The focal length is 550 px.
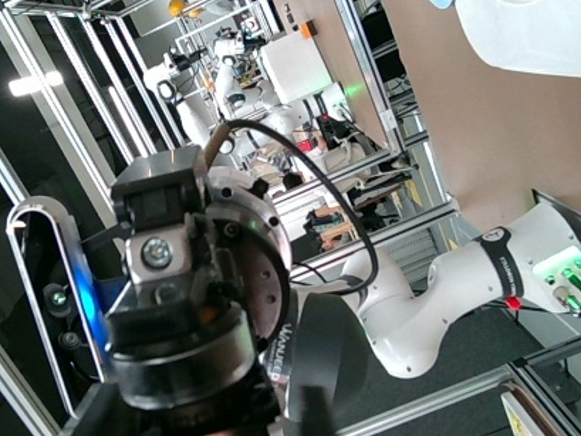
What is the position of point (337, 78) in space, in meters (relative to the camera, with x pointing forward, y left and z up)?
(3.034, -0.251, 0.763)

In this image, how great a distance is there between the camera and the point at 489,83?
108.5 cm

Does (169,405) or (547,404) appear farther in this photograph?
(547,404)

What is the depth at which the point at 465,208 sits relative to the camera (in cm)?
164.4

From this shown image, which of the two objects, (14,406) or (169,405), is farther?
(14,406)

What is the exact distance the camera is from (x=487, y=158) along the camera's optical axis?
1.28m

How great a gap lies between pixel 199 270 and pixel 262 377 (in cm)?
3.7

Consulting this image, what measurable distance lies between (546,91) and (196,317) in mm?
882

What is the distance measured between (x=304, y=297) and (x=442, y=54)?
1.01 meters

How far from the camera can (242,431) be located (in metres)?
0.14

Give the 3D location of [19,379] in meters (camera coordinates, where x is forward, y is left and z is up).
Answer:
(1.139, 0.584, -0.349)

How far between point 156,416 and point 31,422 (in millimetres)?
1219

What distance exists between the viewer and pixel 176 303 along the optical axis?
14.3 centimetres

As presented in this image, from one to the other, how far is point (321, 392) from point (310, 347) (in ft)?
0.81

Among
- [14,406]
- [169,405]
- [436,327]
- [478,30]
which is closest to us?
[169,405]

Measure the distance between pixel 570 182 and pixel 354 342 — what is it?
0.69 m

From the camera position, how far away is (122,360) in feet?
0.44

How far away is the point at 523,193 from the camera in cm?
116.0

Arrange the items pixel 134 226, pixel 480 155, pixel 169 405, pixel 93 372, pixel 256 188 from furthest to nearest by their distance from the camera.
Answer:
pixel 480 155, pixel 256 188, pixel 93 372, pixel 134 226, pixel 169 405

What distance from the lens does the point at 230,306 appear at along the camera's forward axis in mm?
156

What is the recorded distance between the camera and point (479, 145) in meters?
1.29

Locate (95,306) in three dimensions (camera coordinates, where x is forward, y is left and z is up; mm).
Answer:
(277, 101, -46)
